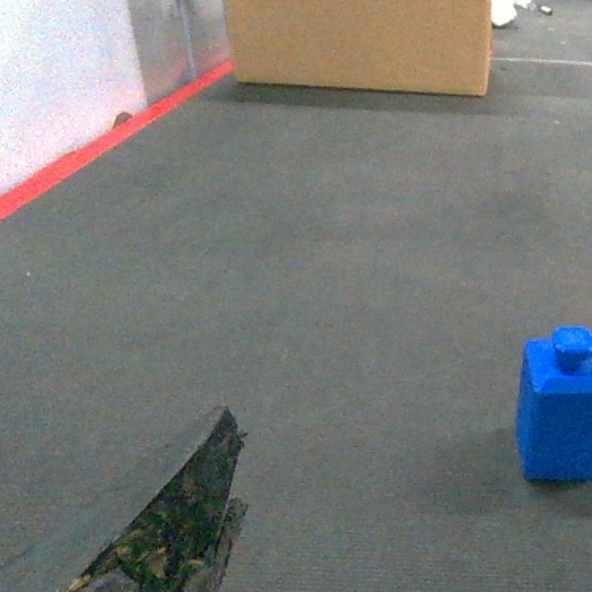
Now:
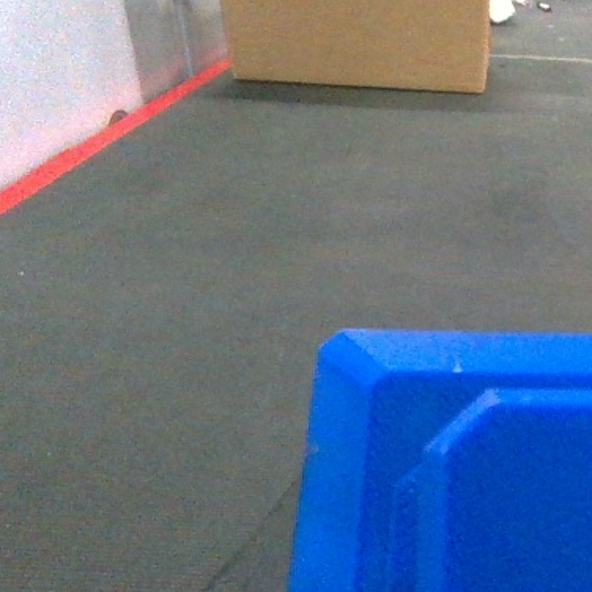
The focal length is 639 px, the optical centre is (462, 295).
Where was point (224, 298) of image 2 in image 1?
[228, 299]
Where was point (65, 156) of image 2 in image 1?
[69, 158]
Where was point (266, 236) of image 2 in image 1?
[270, 238]
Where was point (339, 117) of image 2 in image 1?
[341, 119]
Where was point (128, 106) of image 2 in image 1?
[132, 108]
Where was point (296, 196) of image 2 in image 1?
[300, 197]
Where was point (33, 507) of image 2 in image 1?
[41, 505]
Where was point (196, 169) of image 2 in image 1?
[199, 171]
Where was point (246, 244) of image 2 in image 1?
[250, 246]
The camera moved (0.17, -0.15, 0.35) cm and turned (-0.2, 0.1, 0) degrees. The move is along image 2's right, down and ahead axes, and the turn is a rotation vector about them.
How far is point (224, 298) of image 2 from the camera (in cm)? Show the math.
Same point in image 1: (228, 299)
Lens distortion: small
Corrected for the turn = (228, 299) rotated by (0.2, -0.1, 0) degrees = (227, 297)
Shift in x = 227 − 224 = 3 px, too small to triangulate
Estimated depth ≈ 52.7 cm
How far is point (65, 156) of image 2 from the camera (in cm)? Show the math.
Same point in image 1: (69, 158)
Lens distortion: small
Corrected for the turn = (69, 158) rotated by (0.2, -0.1, 0) degrees = (67, 156)
Shift in x = 67 − 65 = 2 px, too small to triangulate
Estimated depth ≈ 81.7 cm
